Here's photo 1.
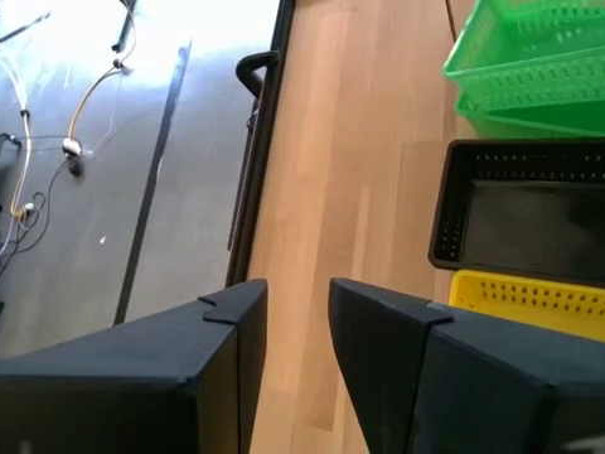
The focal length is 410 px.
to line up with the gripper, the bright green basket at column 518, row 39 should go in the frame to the left.
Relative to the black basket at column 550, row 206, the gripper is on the left.
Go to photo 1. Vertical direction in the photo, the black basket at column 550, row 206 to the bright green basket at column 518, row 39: up.
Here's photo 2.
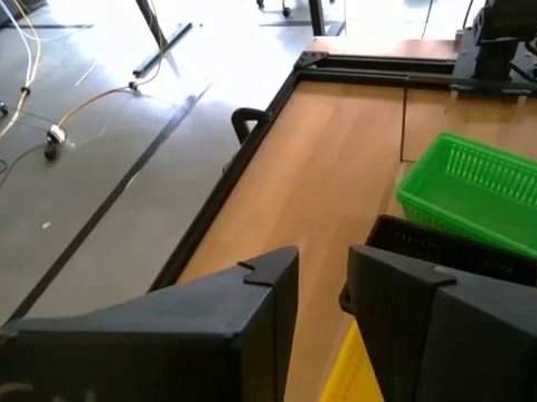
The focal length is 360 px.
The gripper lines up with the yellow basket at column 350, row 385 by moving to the right.
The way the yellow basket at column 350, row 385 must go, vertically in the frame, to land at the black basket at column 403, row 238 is up.
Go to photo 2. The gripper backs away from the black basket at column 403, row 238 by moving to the left.
